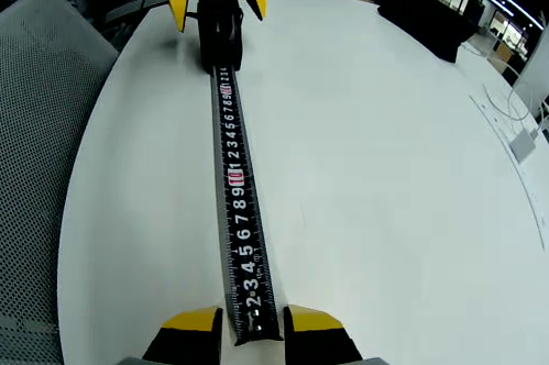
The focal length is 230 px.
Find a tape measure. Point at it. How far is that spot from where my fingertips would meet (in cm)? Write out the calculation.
Where the fingertips would meet: at (252, 305), depth ≈ 12.5 cm
Tape measure: at (252, 310), depth ≈ 11.7 cm
Ahead = object depth - fingertip depth = 11.7 - 12.5 = -0.8 cm
Right of the fingertips ≈ 0.0 cm
Down from the fingertips ≈ -0.1 cm
Total distance = √(ahead² + right² + down²) = √((-0.8)² + 0.0² + (-0.1)²) = 0.8 cm
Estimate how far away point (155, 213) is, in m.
0.157
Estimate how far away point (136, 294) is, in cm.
13.2
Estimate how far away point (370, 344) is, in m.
0.111
